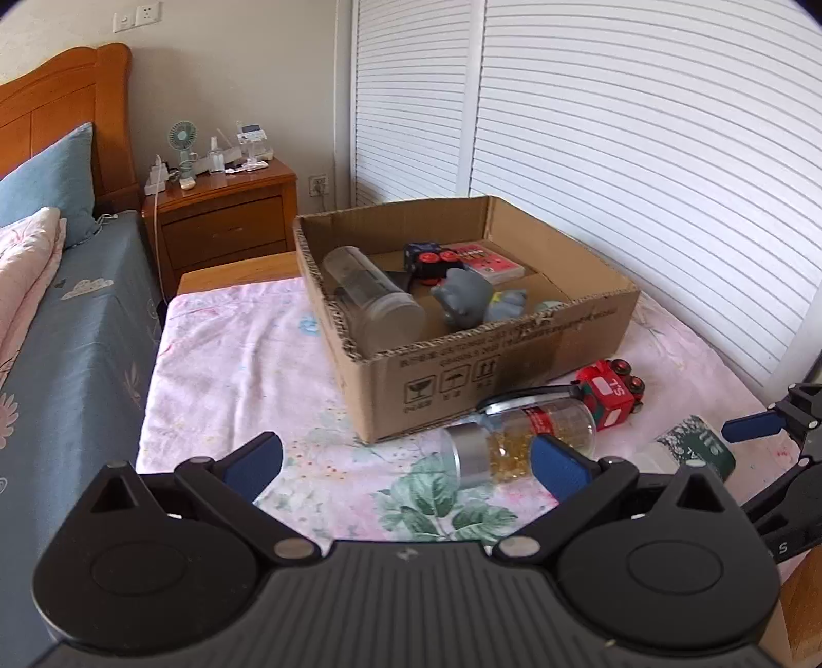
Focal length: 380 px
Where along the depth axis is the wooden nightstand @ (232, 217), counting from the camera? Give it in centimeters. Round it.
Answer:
Approximately 99 centimeters
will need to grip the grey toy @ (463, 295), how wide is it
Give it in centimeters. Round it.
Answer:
Approximately 4 centimeters
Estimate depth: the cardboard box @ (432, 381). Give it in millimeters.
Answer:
Approximately 230 millimeters
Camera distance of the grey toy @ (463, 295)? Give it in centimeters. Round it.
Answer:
Approximately 29 centimeters
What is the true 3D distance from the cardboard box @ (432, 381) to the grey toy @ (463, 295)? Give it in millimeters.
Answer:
Approximately 92 millimeters
